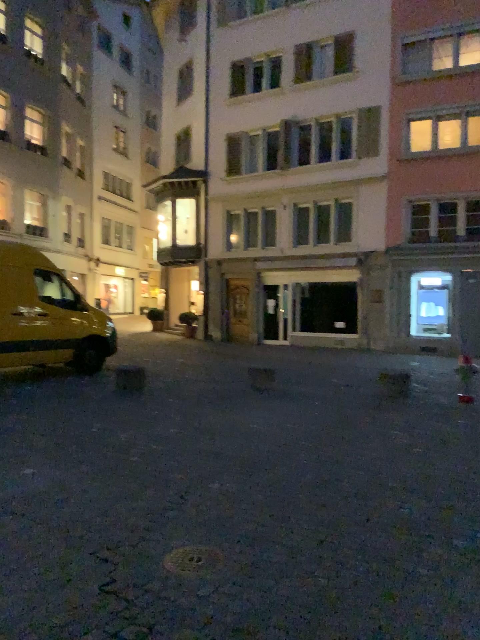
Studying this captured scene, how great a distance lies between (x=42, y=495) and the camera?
3688 millimetres

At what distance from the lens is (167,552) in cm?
284

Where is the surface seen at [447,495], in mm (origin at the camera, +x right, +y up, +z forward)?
(1500, -1309, 3812)

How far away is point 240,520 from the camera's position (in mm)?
3287

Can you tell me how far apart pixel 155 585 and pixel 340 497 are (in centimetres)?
164

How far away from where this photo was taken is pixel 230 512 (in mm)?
3402

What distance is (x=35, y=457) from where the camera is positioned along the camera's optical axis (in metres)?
4.51

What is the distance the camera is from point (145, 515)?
11.0 feet

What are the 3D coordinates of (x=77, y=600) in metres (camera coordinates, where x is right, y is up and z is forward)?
(-0.73, -1.30, 2.39)

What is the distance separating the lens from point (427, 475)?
4.28 m

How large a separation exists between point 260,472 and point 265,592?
1.81m

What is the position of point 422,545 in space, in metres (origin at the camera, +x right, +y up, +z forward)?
(1.03, -1.30, 2.96)

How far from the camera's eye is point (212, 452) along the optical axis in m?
4.83

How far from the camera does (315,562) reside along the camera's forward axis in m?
2.75
